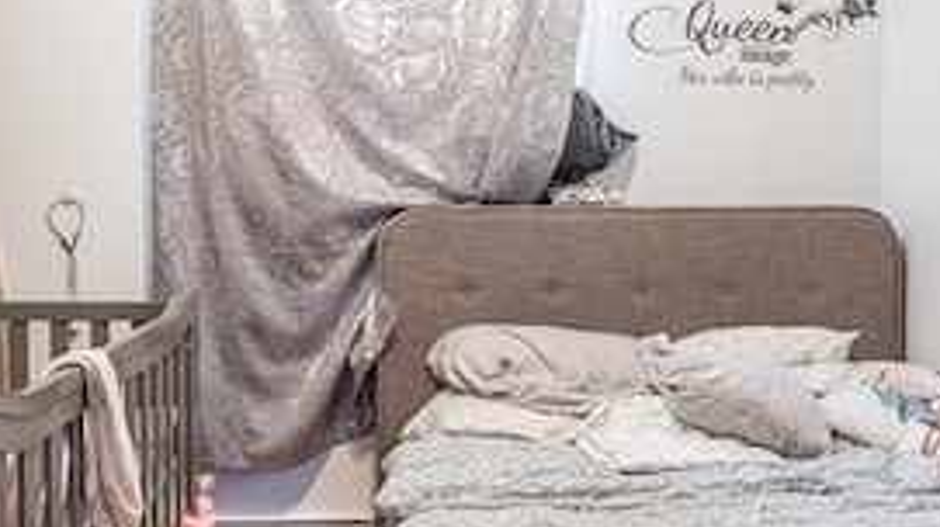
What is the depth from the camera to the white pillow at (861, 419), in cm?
252.8
